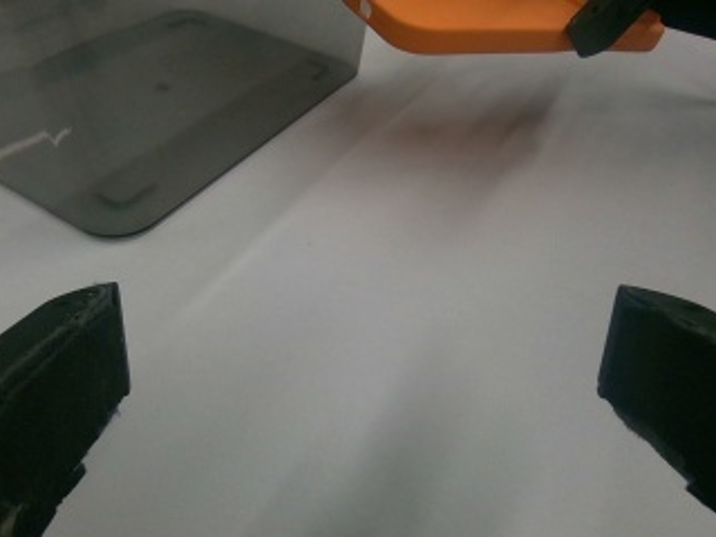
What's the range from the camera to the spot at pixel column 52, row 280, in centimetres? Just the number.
18.2
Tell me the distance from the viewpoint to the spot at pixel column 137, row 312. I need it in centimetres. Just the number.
17.9
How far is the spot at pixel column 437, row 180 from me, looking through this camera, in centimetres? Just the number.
26.7
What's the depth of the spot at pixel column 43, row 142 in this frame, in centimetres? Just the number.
16.6
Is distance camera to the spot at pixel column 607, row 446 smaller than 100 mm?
nope
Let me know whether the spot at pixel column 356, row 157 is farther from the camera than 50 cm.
nope
